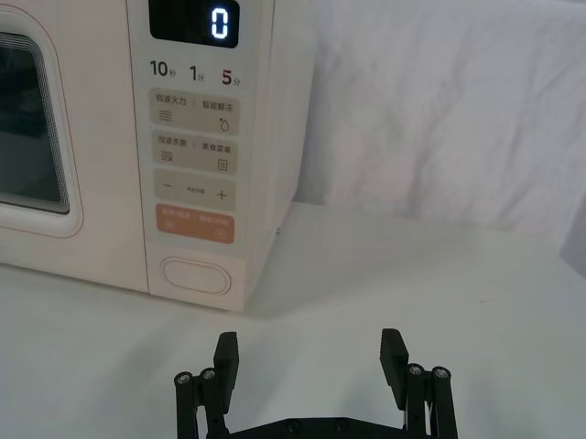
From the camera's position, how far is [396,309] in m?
0.338

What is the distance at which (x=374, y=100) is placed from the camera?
540 mm

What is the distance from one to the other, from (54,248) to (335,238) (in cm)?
29.1

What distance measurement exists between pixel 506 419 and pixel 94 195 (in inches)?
13.12

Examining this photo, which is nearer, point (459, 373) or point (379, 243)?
point (459, 373)

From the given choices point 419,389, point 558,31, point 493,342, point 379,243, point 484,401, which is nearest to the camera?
point 419,389

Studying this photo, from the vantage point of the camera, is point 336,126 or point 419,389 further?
point 336,126

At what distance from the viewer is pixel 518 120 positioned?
52.9cm

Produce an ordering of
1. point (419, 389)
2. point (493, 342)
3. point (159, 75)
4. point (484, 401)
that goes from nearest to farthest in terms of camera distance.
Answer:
point (419, 389), point (159, 75), point (484, 401), point (493, 342)

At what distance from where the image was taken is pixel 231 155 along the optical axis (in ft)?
0.762

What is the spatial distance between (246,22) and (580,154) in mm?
572

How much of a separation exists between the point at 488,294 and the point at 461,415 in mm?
169

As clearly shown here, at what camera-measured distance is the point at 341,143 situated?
1.879ft

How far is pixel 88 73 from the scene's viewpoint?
22.4 centimetres

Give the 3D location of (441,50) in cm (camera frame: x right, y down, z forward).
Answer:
(21.0, -24.2, 50.4)

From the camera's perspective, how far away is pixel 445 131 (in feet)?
1.800

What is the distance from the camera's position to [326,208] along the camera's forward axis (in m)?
0.518

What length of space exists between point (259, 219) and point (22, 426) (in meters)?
0.189

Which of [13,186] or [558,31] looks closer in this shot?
[13,186]

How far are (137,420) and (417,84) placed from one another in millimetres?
525

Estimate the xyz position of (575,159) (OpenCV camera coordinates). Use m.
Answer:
(0.429, -0.095, 0.542)

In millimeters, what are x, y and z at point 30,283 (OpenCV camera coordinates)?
(-225, 53, 307)

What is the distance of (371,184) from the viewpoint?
59.7 cm
